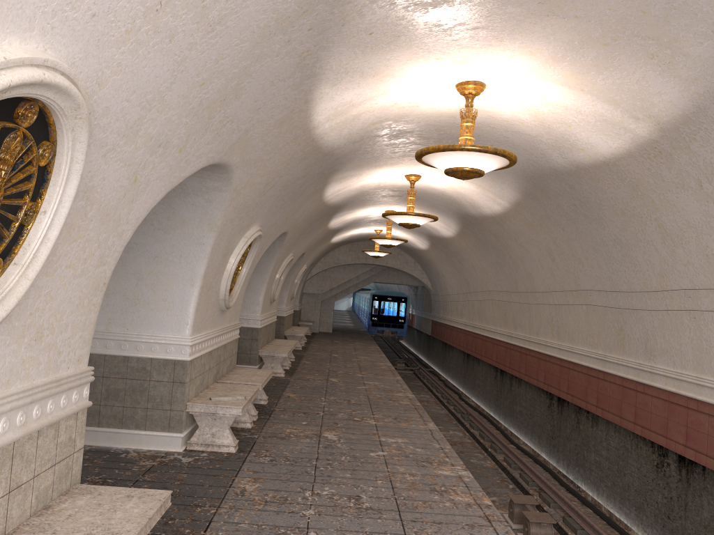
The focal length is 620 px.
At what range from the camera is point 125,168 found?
11.6 ft

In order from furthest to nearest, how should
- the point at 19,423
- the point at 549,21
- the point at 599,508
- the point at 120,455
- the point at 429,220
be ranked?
the point at 429,220 → the point at 599,508 → the point at 120,455 → the point at 549,21 → the point at 19,423

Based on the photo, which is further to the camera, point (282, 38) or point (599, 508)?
point (599, 508)

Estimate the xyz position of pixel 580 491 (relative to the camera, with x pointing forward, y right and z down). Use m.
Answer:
(9.78, 3.54, 3.55)

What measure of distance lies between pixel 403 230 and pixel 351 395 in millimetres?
9214

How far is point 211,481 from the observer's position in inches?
225

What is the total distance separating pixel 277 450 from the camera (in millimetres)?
6982

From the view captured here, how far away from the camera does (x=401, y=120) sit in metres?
7.40

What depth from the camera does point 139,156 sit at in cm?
362

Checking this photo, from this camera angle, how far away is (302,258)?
17.9 meters

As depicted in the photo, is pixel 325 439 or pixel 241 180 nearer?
pixel 241 180

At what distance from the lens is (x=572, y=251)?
9.56m

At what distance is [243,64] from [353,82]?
1.81 meters

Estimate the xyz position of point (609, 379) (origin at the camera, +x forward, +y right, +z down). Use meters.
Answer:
(8.99, 3.68, 1.63)

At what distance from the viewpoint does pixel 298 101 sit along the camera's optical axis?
527cm

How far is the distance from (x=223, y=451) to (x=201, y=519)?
1.96 m

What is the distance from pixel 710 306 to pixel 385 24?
459 cm

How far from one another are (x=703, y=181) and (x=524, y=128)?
2.10 metres

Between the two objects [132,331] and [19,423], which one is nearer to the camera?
[19,423]

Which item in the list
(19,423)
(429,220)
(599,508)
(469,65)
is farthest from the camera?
(429,220)

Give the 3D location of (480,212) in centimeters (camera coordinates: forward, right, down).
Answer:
(1222, 243, -108)

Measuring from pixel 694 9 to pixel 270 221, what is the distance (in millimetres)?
6214

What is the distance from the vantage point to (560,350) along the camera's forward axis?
1101 centimetres
